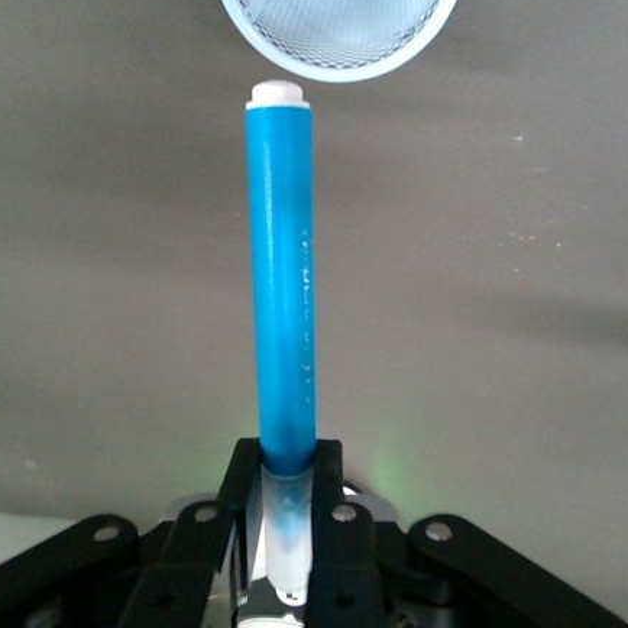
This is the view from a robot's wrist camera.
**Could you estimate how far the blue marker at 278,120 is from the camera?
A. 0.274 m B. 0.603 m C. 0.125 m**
C

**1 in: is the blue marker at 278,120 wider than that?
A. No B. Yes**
A

